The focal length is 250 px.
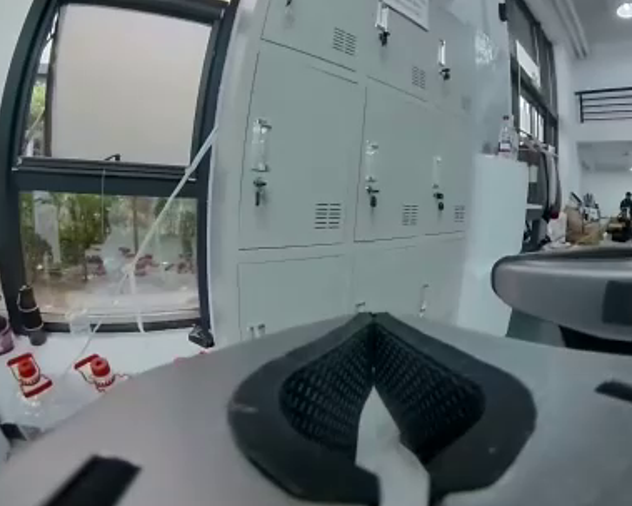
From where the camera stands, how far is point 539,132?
2922 millimetres

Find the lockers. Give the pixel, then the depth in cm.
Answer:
(334, 159), 57.3 cm

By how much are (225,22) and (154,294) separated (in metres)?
1.41

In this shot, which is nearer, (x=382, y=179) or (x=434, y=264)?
(x=382, y=179)

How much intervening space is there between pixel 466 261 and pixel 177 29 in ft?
5.66

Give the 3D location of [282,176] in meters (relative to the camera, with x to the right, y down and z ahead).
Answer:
(-0.075, -0.163, 0.532)

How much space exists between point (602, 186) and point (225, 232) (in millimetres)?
6811

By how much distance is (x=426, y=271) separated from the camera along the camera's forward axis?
2.742 feet

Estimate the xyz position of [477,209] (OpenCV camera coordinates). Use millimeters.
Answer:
(681, -160, 917)

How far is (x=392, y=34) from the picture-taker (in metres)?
0.53

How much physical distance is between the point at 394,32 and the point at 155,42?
1.11 meters

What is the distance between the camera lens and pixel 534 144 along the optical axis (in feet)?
5.95

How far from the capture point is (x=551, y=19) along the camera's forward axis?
2110 mm

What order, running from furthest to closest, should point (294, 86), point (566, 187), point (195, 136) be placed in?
1. point (566, 187)
2. point (195, 136)
3. point (294, 86)

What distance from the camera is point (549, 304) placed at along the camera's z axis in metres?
0.09

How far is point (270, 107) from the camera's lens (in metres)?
0.48

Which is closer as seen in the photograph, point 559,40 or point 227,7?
point 227,7

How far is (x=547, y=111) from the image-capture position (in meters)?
2.90
